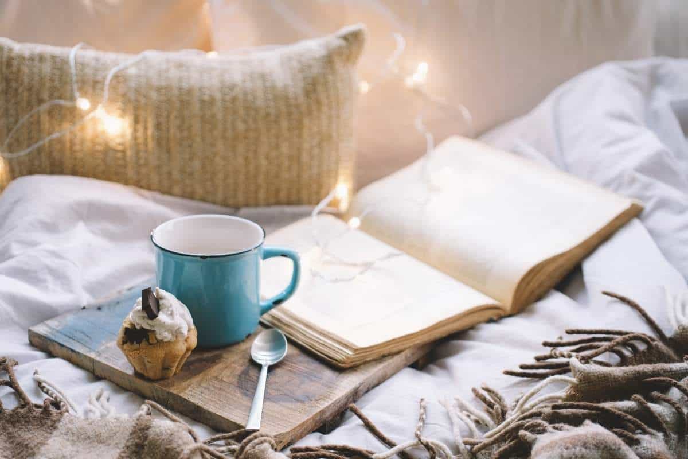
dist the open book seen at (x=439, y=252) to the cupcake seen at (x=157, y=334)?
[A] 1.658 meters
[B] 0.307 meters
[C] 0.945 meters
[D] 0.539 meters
B
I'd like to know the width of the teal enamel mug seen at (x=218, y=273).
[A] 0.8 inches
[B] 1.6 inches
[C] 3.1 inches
C
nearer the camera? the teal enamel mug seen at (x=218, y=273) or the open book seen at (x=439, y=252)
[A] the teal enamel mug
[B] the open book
A
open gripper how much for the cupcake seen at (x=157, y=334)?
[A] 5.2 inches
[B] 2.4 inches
B
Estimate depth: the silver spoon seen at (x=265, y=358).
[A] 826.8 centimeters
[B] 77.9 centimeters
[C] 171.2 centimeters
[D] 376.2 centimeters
B
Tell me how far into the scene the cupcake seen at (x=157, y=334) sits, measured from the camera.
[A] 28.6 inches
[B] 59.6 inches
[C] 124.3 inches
A
